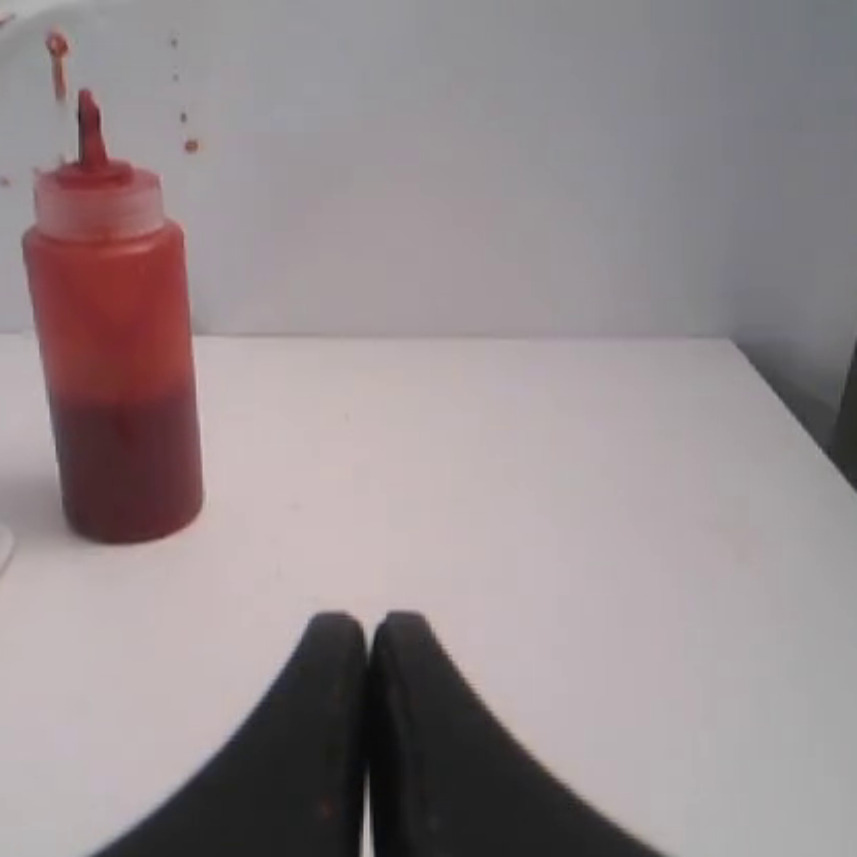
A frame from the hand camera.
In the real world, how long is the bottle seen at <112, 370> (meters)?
0.208 m.
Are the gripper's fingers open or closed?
The gripper is closed, or very nearly so, with its two fingers together.
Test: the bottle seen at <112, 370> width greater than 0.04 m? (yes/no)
Yes.
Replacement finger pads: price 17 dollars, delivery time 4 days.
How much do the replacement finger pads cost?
The replacement finger pads cost 17 dollars.
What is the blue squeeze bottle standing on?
The squeeze bottle is red rather than blue, and it stands on a white surface.
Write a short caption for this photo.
Squeeze bottle on a white surface
